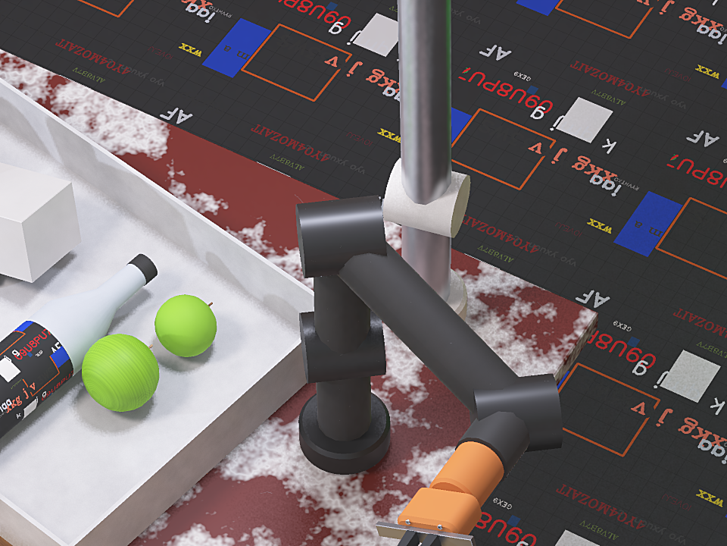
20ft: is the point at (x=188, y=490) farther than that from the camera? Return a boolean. false
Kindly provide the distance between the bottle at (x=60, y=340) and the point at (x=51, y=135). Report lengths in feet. about 1.0ft
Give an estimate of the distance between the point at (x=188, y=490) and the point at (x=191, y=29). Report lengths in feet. about 4.5ft
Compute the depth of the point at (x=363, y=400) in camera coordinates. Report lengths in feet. about 10.1ft
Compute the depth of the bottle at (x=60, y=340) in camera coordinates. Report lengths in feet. about 10.4ft
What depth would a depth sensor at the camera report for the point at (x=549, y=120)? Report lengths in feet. about 14.0ft
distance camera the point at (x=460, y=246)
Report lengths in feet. about 13.5ft
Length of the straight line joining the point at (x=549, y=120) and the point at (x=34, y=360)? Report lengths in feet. about 4.3ft
